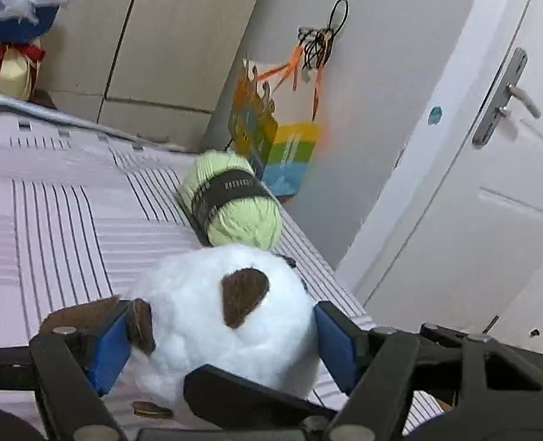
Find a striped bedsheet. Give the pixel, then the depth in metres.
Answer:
(53,222), 0.345 metres

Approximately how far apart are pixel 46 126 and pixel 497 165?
2.921 ft

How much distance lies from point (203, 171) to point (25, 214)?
177 mm

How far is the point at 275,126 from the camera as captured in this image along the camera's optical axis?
828 mm

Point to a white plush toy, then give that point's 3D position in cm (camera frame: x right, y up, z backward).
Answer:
[222,316], at (-1.6, -3.2, -14.2)

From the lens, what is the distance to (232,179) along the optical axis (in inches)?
16.44

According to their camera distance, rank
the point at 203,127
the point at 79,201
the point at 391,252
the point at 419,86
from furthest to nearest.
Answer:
the point at 203,127 > the point at 391,252 > the point at 419,86 > the point at 79,201

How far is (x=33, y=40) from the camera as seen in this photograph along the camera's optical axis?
68.5 centimetres

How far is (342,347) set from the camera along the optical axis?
0.13 metres

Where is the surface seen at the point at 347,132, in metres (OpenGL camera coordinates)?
(0.155, 0.176, -0.862)

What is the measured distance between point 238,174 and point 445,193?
0.59 m

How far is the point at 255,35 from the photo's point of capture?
45.78 inches

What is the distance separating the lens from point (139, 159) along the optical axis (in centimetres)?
53.3

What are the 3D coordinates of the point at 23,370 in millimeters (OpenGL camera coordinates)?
(-55, -35, -83)

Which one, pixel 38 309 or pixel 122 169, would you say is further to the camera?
pixel 122 169

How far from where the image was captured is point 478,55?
693mm

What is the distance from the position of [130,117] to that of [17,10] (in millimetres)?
560

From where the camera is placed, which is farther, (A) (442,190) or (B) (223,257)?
(A) (442,190)

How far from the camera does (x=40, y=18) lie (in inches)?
25.23
